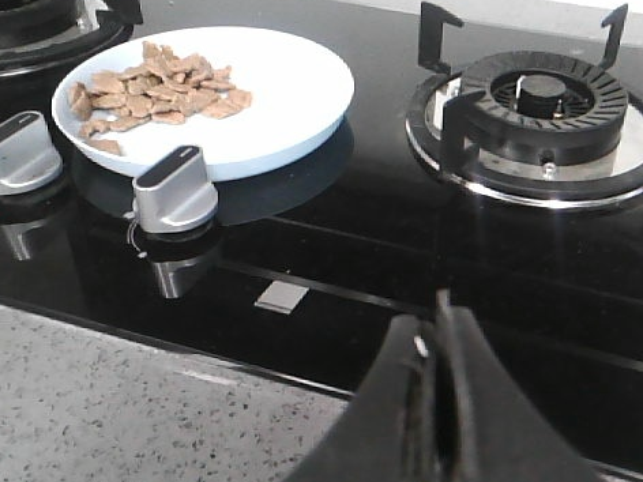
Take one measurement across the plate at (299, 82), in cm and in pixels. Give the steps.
Actual size ≈ 17.8 cm
Edges: (52, 103), (349, 103)
Size in pixels = 349 - 52 = 297 px
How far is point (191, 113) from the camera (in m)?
0.441
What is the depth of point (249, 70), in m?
0.496
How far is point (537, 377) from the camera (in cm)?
29.0
